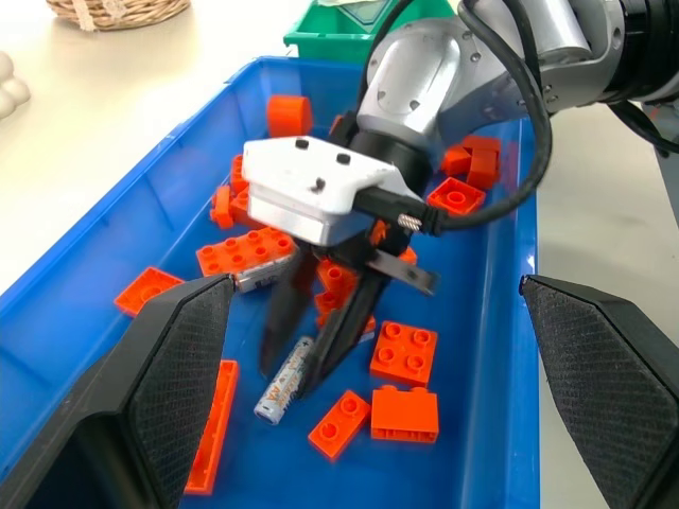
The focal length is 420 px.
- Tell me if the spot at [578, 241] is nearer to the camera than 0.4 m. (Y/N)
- Y.
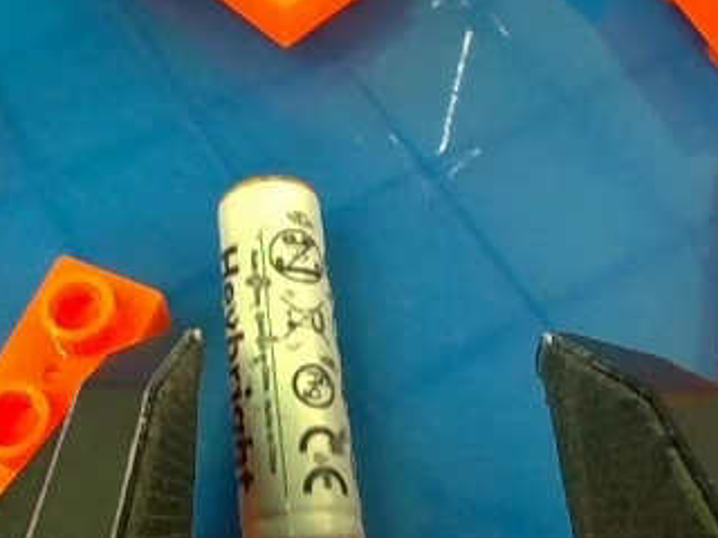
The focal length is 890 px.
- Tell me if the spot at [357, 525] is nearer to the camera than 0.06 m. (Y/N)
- N.
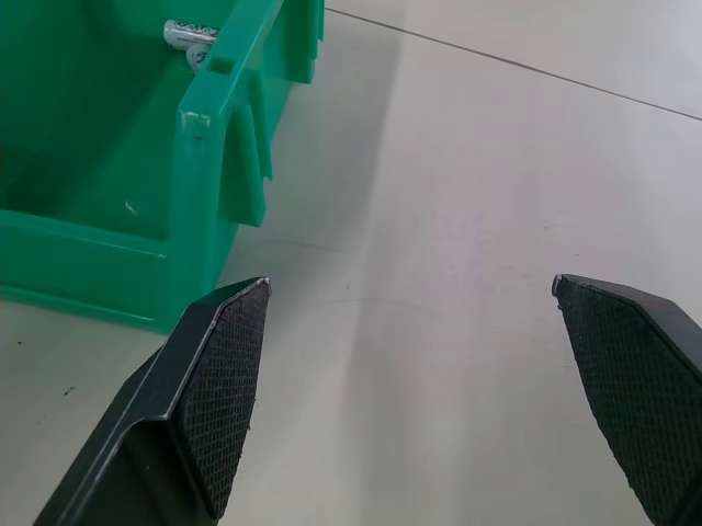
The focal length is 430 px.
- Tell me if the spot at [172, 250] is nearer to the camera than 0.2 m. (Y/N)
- Y.
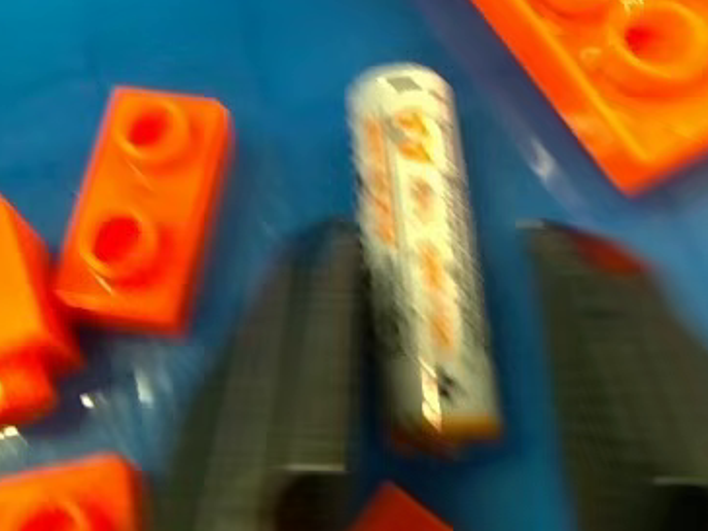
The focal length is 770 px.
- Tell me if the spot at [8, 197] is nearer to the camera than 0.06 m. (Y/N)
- N.
